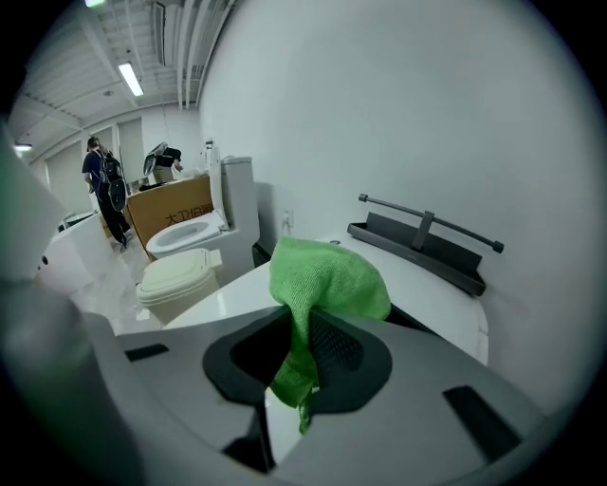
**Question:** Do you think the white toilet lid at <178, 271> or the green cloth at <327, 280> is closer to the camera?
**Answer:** The green cloth

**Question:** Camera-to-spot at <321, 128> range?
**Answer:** Around 13.8 inches

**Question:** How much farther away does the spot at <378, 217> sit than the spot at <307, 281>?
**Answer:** Around 8.9 inches

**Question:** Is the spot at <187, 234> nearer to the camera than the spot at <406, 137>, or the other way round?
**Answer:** The spot at <406, 137>

